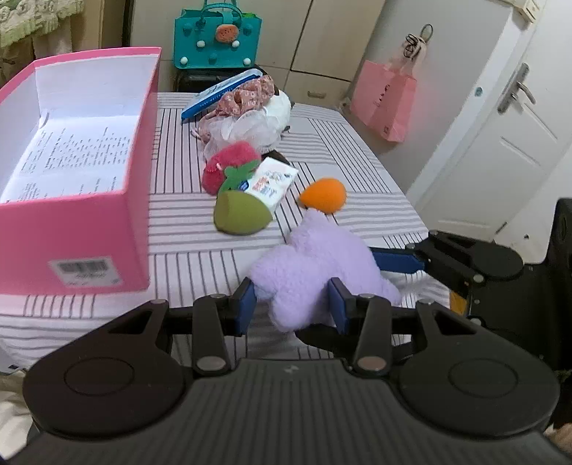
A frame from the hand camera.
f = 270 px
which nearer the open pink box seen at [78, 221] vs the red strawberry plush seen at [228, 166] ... the open pink box
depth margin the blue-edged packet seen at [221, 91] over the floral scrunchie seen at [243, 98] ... 0.04 m
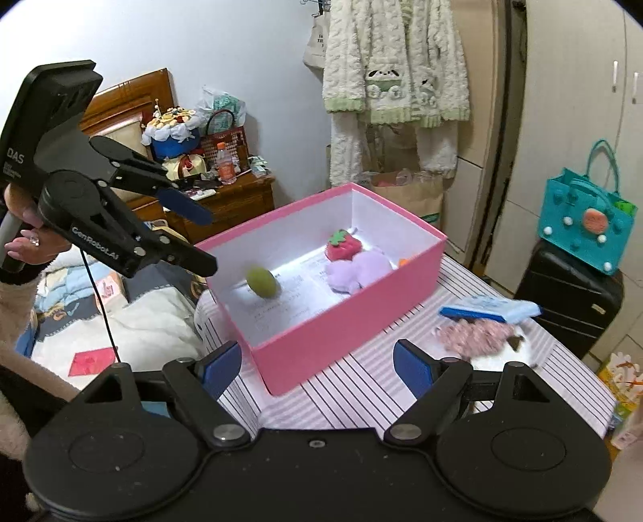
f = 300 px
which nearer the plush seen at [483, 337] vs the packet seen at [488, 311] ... the plush
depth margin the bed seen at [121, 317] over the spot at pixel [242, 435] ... 0.70 m
